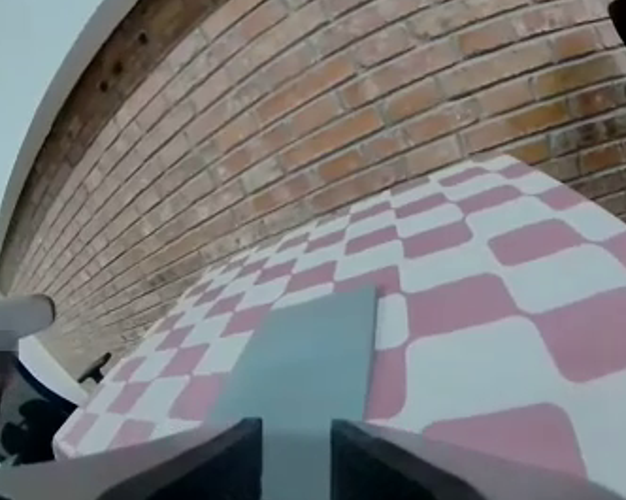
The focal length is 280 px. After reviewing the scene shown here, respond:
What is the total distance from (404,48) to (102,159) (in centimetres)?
87.0

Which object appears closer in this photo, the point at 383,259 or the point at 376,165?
the point at 383,259

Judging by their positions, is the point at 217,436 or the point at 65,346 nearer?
the point at 217,436

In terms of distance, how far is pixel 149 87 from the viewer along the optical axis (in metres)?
0.62

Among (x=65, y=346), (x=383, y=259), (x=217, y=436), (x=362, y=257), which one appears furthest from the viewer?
(x=65, y=346)

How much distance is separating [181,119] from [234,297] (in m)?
0.48

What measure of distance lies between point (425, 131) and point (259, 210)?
1.377 ft

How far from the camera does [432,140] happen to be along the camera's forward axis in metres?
0.55

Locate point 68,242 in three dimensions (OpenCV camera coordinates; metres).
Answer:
(-1.031, -0.056, 0.975)

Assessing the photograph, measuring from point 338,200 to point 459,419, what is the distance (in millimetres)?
554

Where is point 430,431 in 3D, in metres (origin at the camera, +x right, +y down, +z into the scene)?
(0.070, 0.103, 0.141)

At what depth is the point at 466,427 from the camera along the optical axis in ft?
0.44

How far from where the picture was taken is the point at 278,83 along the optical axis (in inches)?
22.27

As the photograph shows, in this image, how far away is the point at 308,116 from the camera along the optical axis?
1.914 ft

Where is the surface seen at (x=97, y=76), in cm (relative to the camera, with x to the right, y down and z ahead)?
(-59.6, -51.2, 62.7)

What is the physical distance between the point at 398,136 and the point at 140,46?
2.173ft

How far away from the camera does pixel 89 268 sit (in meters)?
1.01

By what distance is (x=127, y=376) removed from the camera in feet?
1.34

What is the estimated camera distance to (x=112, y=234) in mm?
883

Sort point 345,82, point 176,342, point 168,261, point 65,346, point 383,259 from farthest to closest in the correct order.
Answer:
point 65,346, point 168,261, point 345,82, point 176,342, point 383,259

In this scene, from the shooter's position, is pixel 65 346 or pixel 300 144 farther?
pixel 65 346

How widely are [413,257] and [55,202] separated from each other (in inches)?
50.78

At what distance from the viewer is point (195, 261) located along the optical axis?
841 millimetres
